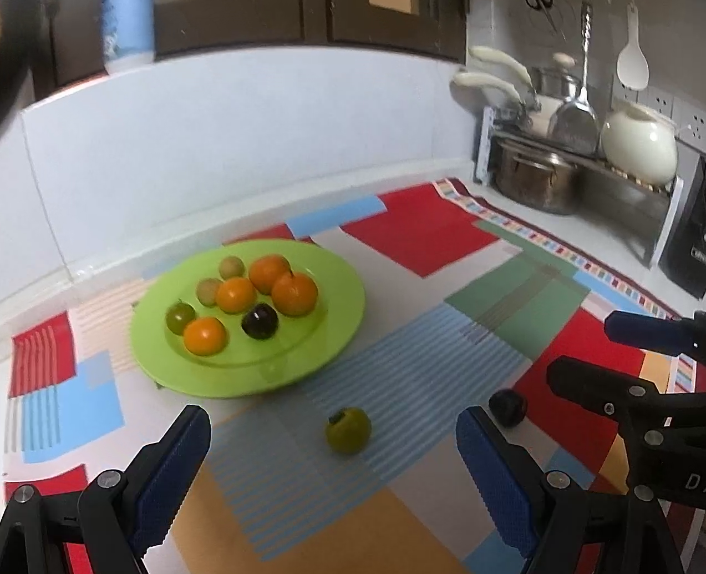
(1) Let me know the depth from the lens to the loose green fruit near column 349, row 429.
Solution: The depth is 18.8 centimetres.
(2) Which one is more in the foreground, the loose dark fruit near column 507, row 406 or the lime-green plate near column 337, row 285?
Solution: Looks like the loose dark fruit.
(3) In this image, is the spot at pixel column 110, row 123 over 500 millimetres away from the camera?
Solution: no
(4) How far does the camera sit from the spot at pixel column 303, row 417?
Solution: Roughly 21.8 centimetres from the viewpoint.
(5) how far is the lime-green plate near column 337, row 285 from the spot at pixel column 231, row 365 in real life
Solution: Around 12.5 centimetres, point to point.
